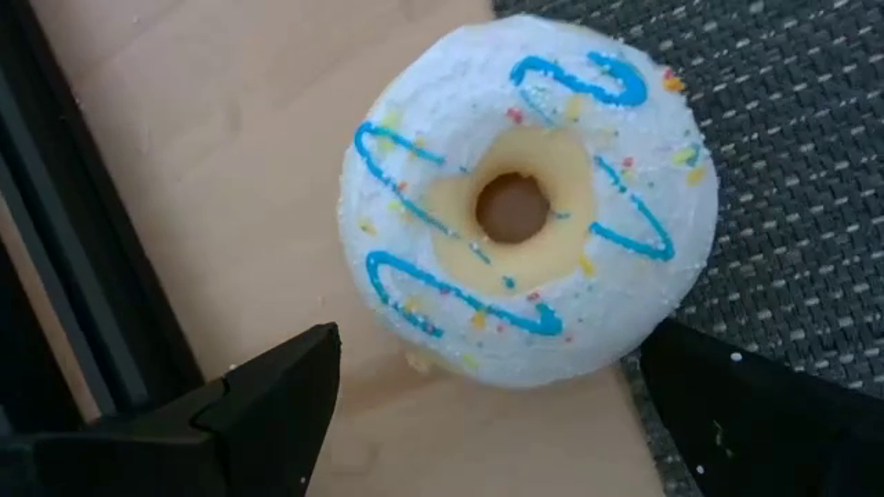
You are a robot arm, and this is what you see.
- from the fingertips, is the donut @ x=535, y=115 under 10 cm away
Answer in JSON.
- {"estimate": true}
